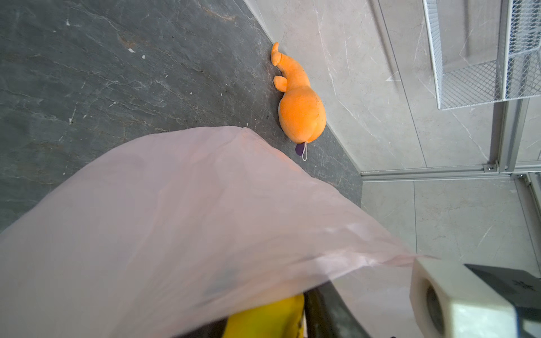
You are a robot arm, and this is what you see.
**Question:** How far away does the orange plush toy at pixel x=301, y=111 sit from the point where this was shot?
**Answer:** Around 0.399m

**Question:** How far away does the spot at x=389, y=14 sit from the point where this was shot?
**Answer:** Around 0.383m

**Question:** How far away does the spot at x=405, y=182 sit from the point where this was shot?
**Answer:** Around 0.771m

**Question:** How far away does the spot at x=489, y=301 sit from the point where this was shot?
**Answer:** Around 0.070m

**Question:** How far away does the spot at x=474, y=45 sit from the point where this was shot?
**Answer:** Around 0.374m

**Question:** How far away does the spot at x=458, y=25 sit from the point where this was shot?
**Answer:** Around 0.357m

